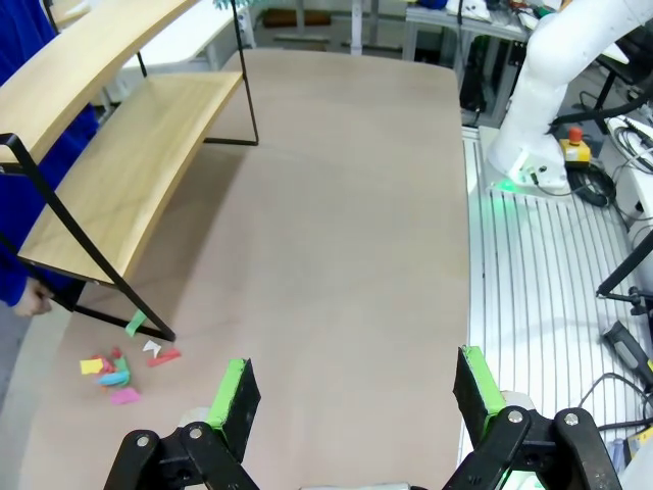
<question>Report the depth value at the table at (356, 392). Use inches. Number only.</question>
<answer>17.3</answer>
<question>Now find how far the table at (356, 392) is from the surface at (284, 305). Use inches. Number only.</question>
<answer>6.1</answer>
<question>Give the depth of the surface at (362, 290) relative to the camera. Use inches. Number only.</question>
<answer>20.4</answer>
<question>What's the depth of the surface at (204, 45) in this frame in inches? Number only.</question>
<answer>39.2</answer>
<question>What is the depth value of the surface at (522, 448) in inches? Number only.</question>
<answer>3.4</answer>
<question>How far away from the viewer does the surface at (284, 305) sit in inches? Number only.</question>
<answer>20.0</answer>
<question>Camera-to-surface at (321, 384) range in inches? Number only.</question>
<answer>17.6</answer>
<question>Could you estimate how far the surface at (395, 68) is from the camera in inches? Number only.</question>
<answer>34.0</answer>
